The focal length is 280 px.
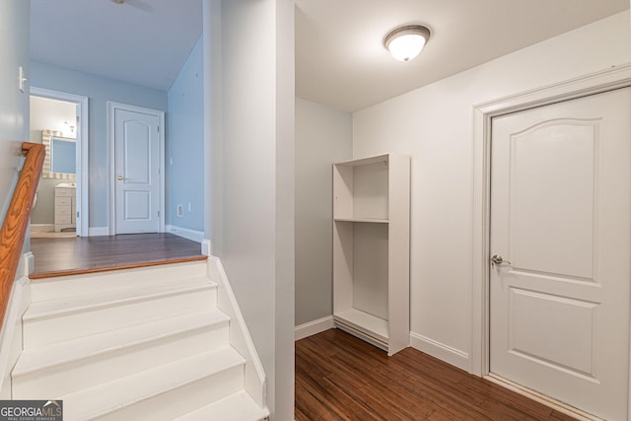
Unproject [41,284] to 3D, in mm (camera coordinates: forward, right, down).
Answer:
(1632, -1608, 435)

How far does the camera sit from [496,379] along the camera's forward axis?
211cm

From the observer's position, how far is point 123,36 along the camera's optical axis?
128 inches

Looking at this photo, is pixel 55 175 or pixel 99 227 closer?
pixel 99 227

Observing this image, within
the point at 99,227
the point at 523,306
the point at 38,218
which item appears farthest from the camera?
the point at 38,218

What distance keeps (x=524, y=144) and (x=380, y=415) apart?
6.90 feet

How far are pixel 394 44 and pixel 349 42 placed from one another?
32cm

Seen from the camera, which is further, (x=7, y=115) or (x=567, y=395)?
(x=567, y=395)

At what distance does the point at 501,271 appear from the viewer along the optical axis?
7.01 feet

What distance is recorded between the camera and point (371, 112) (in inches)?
122

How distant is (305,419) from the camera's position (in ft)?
5.63

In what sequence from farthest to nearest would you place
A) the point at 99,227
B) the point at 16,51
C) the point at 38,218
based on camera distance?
the point at 38,218 → the point at 99,227 → the point at 16,51

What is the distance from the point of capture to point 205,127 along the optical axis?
2211 millimetres

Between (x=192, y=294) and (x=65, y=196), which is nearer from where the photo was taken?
(x=192, y=294)

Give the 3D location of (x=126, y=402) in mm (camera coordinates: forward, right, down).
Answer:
(1306, -888, 904)

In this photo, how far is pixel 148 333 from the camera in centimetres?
160

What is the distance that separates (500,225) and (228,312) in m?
2.11

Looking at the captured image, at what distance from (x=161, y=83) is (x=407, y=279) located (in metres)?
4.74

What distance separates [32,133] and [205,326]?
23.1 feet

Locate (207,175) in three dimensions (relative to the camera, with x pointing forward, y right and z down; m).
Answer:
(2.19, -0.85, -0.27)

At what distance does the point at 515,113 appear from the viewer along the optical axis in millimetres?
2061

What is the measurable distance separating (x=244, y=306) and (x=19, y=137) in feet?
5.39

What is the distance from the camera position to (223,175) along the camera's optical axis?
2.06 metres
